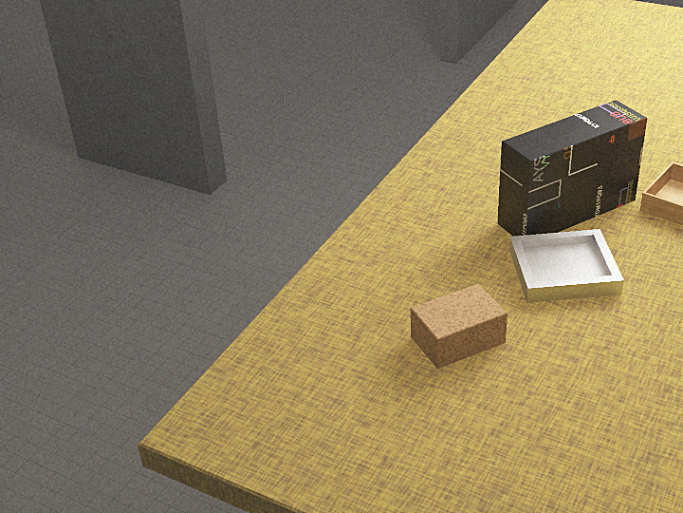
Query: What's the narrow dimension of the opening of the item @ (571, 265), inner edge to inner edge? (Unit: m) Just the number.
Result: 0.07
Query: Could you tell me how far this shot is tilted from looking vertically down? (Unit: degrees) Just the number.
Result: 53
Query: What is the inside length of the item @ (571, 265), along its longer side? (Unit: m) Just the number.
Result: 0.07
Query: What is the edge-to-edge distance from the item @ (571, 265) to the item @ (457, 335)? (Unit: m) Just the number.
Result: 0.05
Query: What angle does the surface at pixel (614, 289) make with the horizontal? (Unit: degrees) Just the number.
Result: 90
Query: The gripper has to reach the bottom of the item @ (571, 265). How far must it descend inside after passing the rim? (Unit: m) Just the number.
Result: 0.01
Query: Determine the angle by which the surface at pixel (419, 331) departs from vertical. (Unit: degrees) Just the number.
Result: 0
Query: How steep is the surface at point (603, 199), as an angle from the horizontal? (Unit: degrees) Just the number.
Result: 90
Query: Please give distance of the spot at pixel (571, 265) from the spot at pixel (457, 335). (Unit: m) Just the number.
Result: 0.17
